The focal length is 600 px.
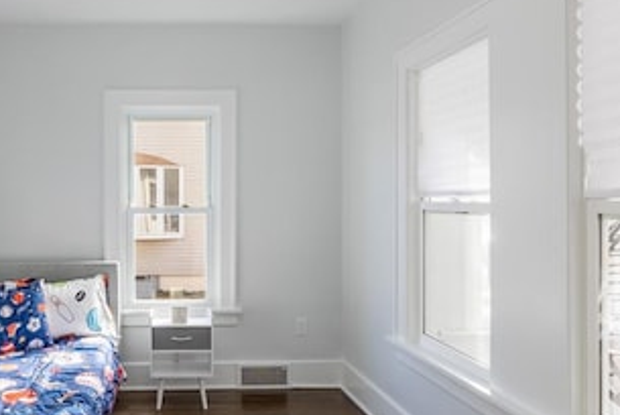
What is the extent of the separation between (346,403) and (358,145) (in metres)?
1.66

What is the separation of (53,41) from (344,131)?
2105mm

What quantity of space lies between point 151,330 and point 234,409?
0.72 meters

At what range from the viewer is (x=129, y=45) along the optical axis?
13.0 ft

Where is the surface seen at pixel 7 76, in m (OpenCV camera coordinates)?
(-2.07, -0.90, 3.77)

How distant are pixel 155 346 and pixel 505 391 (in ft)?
6.69

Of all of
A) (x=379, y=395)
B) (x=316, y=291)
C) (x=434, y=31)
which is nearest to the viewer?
(x=434, y=31)

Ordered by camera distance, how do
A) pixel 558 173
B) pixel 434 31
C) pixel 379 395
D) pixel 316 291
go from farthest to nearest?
1. pixel 316 291
2. pixel 379 395
3. pixel 434 31
4. pixel 558 173

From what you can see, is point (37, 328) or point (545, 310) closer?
point (545, 310)

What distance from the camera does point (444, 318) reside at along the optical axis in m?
3.17

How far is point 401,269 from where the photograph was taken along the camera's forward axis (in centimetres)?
339

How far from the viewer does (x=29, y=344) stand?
122 inches

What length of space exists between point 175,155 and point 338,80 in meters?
1.26

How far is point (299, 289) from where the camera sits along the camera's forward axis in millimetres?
4294

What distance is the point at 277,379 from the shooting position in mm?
4219

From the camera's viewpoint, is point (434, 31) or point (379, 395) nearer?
point (434, 31)

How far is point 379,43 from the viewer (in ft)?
12.0

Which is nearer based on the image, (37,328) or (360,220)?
(37,328)

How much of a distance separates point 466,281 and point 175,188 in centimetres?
213

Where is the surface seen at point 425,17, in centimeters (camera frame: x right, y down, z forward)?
(52, -92, 308)

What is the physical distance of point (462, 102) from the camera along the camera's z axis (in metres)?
2.92

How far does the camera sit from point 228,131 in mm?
4135

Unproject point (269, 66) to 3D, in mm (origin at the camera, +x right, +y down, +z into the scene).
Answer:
(-306, -986, 4214)
